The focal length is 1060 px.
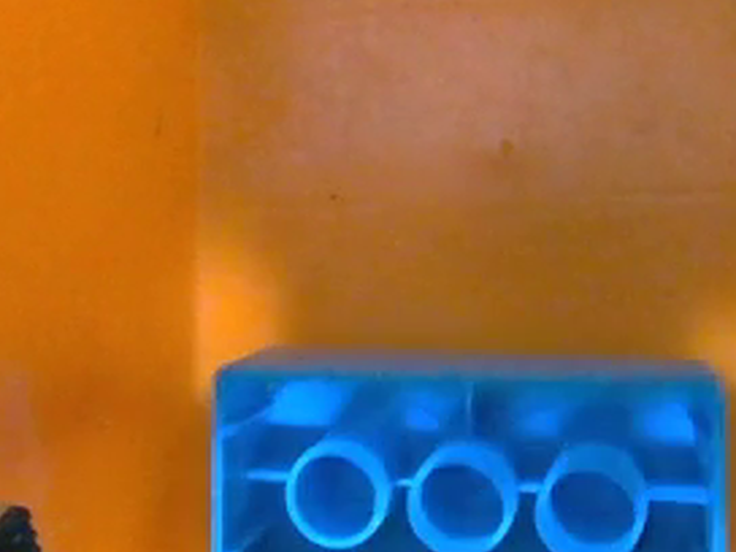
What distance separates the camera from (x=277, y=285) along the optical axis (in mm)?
165

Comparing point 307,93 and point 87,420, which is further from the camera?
point 307,93

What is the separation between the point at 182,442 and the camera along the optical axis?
0.530 feet

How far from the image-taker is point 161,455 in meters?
0.155

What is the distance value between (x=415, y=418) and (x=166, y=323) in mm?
44

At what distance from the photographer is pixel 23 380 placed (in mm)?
122

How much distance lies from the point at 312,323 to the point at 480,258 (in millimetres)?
27

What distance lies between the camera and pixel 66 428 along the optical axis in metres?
0.131

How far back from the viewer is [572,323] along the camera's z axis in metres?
0.159

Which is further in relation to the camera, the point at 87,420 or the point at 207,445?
the point at 207,445

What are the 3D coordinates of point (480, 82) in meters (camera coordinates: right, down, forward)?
(0.017, -0.030, 0.161)

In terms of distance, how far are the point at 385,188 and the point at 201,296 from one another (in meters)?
0.033

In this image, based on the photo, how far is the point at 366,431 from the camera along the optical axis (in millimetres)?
133

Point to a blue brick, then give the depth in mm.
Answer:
(466, 493), 129 mm

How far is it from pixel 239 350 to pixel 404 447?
43 millimetres

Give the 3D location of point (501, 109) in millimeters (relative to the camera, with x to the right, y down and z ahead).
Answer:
(21, -26, 161)

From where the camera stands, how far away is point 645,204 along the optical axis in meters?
0.158
